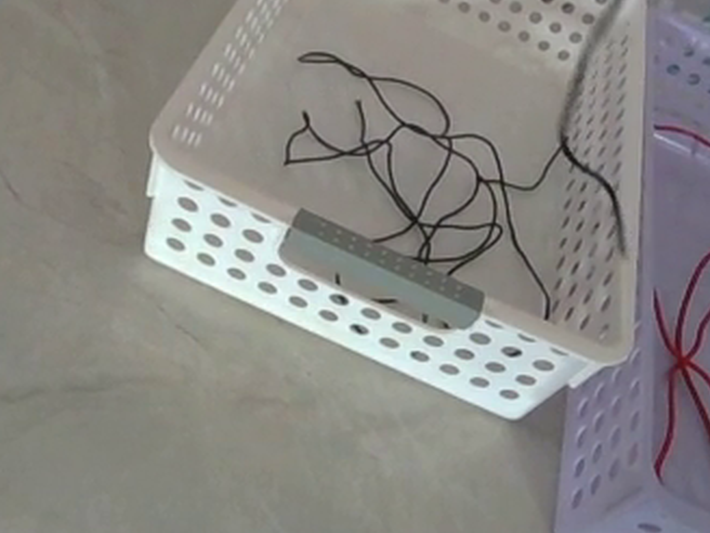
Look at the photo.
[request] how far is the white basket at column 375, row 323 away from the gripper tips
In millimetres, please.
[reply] The white basket at column 375, row 323 sits 272 mm from the gripper's fingertips.
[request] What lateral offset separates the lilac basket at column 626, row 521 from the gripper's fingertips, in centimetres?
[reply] The side offset from the fingertips to the lilac basket at column 626, row 521 works out to 10.8 cm right.
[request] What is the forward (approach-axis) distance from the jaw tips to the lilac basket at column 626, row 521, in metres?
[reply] Along the gripper's pointing direction, the lilac basket at column 626, row 521 lies ahead of the fingertips by 0.163 m.
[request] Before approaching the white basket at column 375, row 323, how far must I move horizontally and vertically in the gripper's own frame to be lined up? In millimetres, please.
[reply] In the gripper frame, pointing the fingers straight at the white basket at column 375, row 323 calls for a shift of 15 mm right and 140 mm down.
